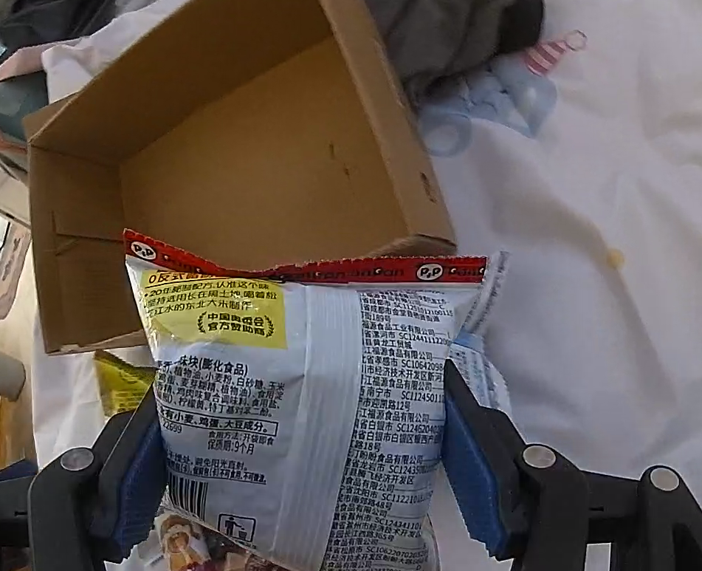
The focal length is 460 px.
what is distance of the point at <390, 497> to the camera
About 94 mm
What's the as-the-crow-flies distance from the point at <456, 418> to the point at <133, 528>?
About 68 mm
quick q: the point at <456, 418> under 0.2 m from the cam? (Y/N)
Y
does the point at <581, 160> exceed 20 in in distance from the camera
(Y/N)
N
